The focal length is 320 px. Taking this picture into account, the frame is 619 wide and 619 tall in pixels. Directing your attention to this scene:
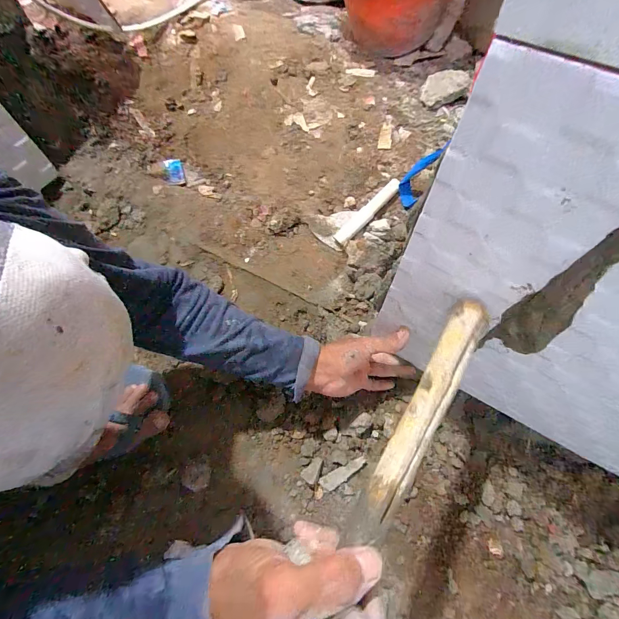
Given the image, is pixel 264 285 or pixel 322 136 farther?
pixel 322 136

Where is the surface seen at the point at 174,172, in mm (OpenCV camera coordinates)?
(-284, -288, 691)

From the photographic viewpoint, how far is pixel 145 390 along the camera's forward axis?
515 mm

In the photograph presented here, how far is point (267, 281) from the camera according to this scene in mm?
575

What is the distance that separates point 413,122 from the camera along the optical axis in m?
0.67

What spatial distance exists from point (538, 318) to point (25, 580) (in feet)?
1.99

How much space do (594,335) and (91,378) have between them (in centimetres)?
36.7

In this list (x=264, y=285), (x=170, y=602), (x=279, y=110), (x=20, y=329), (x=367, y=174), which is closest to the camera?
(x=20, y=329)

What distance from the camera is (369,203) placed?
1.952 feet

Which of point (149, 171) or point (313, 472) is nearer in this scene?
point (313, 472)

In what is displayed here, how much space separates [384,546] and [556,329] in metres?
0.36

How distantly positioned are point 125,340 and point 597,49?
0.28m

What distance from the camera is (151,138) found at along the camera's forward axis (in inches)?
28.71

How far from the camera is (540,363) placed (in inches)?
13.04

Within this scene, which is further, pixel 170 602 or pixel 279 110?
pixel 279 110

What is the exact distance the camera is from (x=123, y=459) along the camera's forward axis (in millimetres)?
471

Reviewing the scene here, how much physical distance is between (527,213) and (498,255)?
43 millimetres

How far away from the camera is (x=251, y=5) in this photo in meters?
0.81

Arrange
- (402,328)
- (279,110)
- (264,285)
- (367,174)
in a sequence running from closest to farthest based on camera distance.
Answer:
(402,328), (264,285), (367,174), (279,110)

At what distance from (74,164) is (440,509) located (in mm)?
940

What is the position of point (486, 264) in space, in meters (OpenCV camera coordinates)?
(0.146, -0.037, 0.267)

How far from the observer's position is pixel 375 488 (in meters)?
0.23

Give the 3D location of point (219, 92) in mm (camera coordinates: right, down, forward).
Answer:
(-200, -480, 731)
